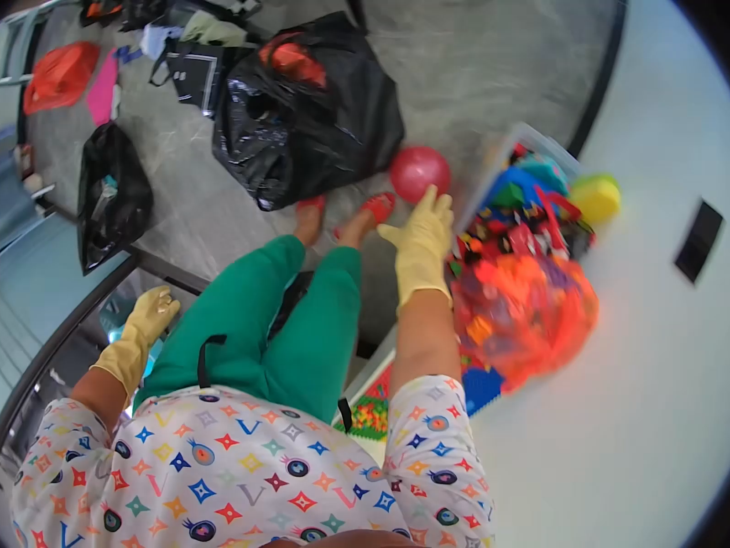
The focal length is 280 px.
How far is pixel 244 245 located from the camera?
42.39 inches

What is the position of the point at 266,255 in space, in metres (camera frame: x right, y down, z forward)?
(-0.232, -0.045, 0.635)

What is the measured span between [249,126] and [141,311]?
50.6 cm

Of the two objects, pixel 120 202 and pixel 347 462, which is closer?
pixel 347 462

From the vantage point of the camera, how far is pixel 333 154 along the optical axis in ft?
2.279

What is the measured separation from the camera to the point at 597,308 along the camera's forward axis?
47.5 cm

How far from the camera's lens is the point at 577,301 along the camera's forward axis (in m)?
0.394

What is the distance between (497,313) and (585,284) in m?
0.212

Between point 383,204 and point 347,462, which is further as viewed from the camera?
point 383,204

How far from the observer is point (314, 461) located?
0.626 ft

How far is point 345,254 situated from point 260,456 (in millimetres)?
624

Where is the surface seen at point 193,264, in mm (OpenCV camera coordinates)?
(-796, -47, 1131)

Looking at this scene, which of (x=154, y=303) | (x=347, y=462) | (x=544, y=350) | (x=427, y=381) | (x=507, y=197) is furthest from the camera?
(x=507, y=197)

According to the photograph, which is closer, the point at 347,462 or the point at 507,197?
the point at 347,462

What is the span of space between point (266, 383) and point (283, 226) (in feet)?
2.221

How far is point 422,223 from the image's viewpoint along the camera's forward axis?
50.8cm

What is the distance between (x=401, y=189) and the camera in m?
0.765

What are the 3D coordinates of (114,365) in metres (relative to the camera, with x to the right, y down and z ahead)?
(-0.355, 0.131, 0.262)

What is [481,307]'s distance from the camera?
1.666ft

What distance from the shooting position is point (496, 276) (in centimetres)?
48.8

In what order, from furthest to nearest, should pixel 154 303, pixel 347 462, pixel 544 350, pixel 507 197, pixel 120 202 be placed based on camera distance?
pixel 120 202 > pixel 507 197 > pixel 544 350 > pixel 154 303 > pixel 347 462

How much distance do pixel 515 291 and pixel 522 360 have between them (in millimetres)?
173

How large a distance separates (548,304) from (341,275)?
1.578ft
